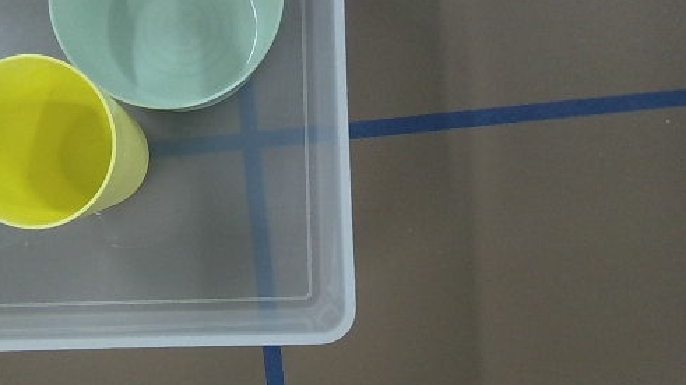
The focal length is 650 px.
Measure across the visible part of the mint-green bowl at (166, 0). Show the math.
Actual size ≈ 11.9 cm
Edges: (50, 11), (281, 11)
Size in the image = 281 - 50 = 231 px
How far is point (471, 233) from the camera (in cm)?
37.3
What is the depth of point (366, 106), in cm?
37.4
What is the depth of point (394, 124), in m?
0.374
